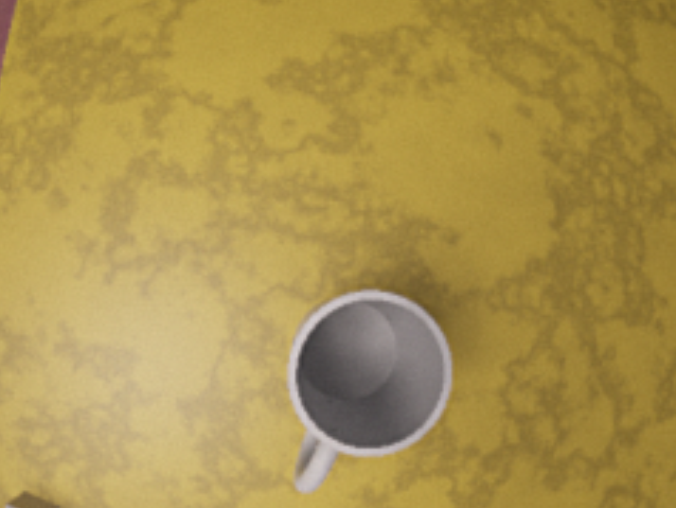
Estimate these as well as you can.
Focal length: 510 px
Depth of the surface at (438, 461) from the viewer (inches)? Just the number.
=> 11.9
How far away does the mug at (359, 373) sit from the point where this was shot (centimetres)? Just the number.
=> 29.9
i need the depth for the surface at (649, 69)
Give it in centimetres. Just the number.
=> 34.2
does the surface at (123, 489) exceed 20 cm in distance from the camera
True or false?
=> true
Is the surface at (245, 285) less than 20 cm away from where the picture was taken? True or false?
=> false
